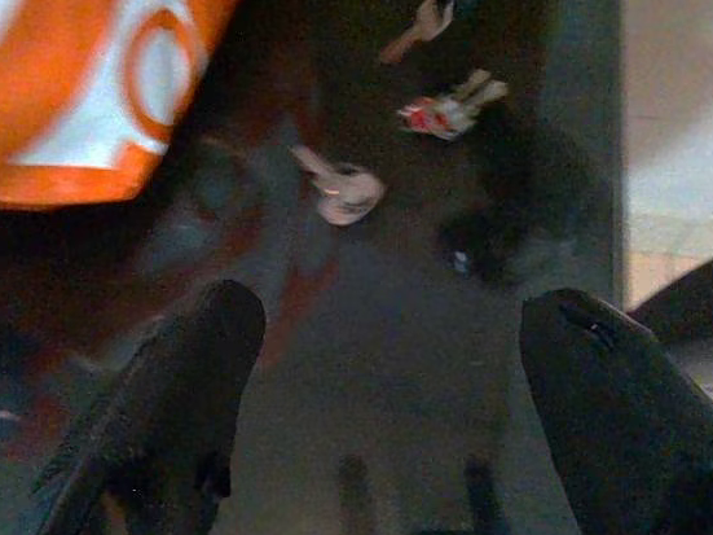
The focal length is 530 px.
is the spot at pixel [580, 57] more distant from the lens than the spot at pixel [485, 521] yes
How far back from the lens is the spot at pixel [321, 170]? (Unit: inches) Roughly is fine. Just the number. 9
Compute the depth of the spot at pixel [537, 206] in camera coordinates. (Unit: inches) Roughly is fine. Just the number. 9
